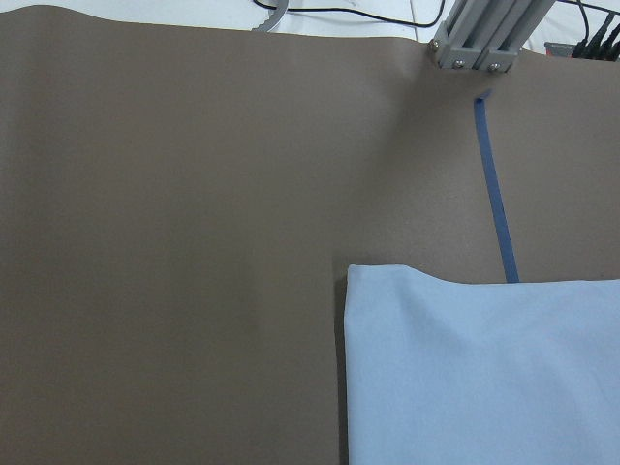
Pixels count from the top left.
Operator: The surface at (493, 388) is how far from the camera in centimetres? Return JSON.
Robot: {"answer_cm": 29.7}
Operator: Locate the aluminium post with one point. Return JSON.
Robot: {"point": [484, 38]}
